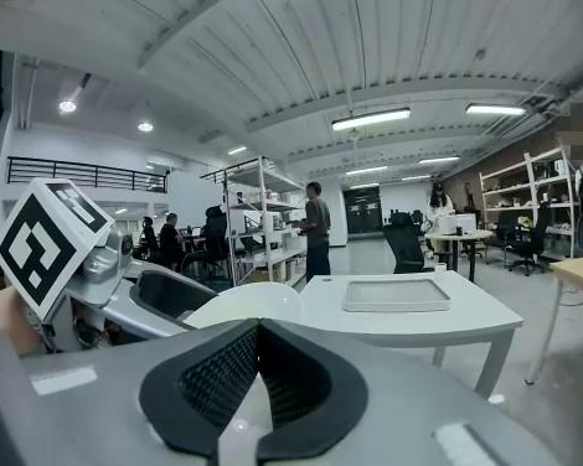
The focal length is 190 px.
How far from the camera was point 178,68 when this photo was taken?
1.167 meters

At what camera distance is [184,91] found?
1366 mm

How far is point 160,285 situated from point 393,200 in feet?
19.122

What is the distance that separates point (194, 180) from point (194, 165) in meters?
0.691

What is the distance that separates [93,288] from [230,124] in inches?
100.49

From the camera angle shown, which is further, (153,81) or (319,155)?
(319,155)

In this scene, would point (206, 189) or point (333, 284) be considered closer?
point (333, 284)

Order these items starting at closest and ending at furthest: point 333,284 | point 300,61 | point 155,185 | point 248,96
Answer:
point 333,284 → point 300,61 → point 248,96 → point 155,185

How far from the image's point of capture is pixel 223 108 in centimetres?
192.8

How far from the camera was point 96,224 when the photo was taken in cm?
8.5

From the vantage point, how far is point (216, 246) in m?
1.997

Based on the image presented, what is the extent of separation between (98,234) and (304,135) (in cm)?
344.8

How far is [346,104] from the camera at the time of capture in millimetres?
1934

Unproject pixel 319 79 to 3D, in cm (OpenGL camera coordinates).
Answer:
(35.0, 165.8, -171.7)

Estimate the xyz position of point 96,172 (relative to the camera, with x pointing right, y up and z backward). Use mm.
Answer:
(-5560, 1789, -3549)

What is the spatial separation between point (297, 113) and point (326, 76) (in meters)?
0.590

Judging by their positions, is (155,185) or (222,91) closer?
(222,91)

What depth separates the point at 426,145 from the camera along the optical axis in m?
3.742

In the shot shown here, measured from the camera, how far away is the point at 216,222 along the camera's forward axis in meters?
2.279

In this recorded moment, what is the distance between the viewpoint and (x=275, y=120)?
222.1 centimetres

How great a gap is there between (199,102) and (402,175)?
5.152 m

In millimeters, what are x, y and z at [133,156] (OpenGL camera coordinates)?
(-5070, 2544, -4563)

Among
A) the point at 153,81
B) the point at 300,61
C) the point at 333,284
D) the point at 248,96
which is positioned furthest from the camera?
the point at 248,96
